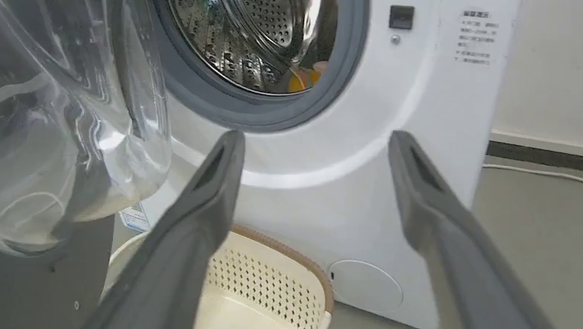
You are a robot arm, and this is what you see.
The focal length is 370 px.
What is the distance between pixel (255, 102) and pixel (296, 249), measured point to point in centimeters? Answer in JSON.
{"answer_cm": 23}
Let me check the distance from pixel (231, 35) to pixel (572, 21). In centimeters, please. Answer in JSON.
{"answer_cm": 71}
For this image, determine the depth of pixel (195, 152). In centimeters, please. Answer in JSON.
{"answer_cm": 56}
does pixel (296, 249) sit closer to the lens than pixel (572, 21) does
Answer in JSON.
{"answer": true}
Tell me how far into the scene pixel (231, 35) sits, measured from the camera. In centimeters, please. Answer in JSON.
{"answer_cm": 78}
